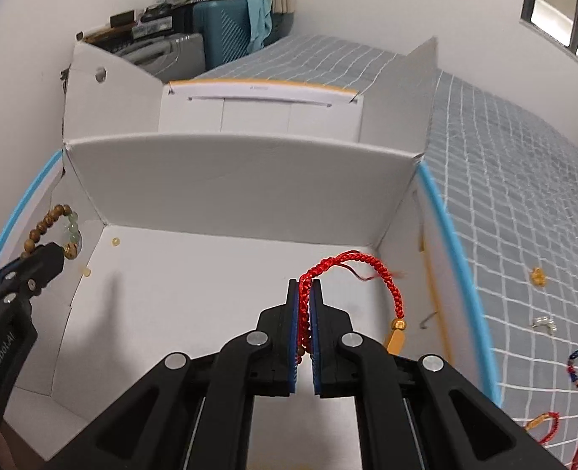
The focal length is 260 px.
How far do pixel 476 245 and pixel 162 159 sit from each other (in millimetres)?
379

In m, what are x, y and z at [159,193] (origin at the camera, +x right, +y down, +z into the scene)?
(-0.124, -0.038, 0.225)

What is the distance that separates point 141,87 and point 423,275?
1.401ft

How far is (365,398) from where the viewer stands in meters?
0.052

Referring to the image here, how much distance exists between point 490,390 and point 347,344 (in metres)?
0.088

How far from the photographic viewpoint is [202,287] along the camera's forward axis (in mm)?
231

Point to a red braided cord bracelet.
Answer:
(386,276)

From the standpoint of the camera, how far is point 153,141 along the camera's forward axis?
180 mm

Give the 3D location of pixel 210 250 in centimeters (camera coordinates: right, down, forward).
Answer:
(-8.0, 1.6, 25.8)

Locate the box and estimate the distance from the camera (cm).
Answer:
[209,294], 22.8 cm

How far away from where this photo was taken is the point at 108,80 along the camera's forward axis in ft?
0.717

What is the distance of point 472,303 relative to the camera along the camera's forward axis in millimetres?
108

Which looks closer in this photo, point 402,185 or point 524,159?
point 402,185

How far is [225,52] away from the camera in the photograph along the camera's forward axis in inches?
29.30

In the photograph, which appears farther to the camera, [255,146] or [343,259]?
[255,146]

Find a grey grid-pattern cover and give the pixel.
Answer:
[510, 202]

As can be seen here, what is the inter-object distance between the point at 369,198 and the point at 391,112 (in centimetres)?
12.1

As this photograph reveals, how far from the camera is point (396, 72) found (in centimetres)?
24.1

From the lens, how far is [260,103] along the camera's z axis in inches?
14.94

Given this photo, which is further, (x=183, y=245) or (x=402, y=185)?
(x=183, y=245)
